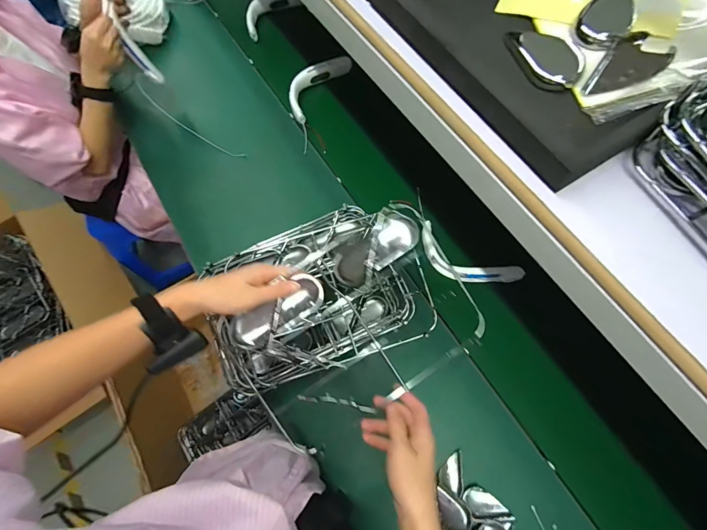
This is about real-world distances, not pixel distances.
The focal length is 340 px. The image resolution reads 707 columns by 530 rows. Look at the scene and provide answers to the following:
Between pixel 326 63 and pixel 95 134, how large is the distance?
1.965ft

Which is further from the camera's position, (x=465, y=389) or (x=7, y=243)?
(x=7, y=243)

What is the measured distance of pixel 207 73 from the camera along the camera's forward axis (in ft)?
3.34

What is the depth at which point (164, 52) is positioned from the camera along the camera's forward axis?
1029 millimetres

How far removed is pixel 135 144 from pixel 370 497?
0.99 meters

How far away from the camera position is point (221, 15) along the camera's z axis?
3.699 feet

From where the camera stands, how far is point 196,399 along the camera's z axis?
1.39 m

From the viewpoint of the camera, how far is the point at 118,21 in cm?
76.1

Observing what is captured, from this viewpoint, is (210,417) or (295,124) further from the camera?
(210,417)

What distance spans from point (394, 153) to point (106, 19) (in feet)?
2.37

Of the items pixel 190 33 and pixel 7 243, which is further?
pixel 7 243

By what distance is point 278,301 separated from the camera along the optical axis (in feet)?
1.57

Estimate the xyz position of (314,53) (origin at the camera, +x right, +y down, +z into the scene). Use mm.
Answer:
(-115, -637, 1029)

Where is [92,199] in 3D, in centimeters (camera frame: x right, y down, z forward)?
(-73.5, -18.6, 98.5)

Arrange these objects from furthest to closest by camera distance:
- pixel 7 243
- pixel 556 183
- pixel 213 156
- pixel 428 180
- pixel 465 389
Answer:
pixel 7 243 → pixel 428 180 → pixel 213 156 → pixel 465 389 → pixel 556 183

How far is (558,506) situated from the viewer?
597 mm

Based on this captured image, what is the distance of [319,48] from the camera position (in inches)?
40.48

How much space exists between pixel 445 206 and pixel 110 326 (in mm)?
873

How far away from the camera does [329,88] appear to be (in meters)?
0.97

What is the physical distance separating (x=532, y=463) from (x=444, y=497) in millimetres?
193

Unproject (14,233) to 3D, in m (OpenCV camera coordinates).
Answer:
(-1.168, -0.109, 1.210)

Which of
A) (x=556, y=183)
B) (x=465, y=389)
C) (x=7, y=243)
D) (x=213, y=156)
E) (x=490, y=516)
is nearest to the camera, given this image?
(x=556, y=183)

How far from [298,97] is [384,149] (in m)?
0.28
